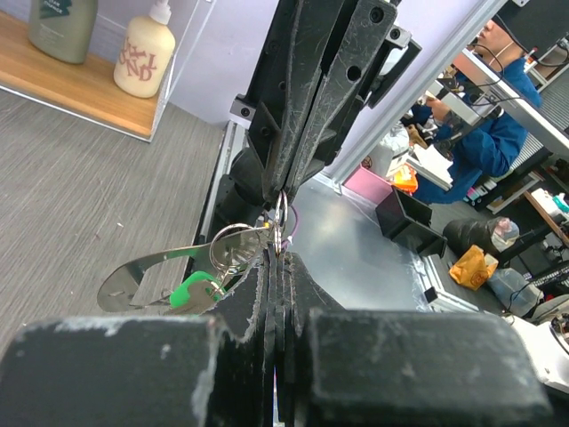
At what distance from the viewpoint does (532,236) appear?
2777 mm

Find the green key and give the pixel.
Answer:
[188,289]

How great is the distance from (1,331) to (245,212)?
30.8cm

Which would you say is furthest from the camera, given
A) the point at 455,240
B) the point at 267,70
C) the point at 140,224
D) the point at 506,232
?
the point at 455,240

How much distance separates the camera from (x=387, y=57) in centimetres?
21.4

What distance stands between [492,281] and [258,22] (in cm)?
321.6

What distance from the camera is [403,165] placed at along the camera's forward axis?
90.7cm

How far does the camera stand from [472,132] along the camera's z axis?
1.334 meters

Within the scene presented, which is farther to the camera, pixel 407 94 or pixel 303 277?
pixel 407 94

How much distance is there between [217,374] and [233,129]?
78.3 cm

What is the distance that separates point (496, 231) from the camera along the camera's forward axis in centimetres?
287.4

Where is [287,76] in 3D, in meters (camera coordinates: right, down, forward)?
(0.001, -0.072, 0.180)

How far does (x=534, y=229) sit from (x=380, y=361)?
11.409 ft

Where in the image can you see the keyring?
[233,243]

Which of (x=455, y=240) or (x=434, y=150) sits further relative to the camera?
(x=455, y=240)

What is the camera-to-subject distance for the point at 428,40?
67.5cm

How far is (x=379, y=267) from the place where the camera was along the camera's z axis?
2.388ft

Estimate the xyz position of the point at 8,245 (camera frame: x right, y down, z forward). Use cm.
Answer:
(-28.5, 3.1, 35.5)

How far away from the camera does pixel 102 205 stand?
17.80 inches
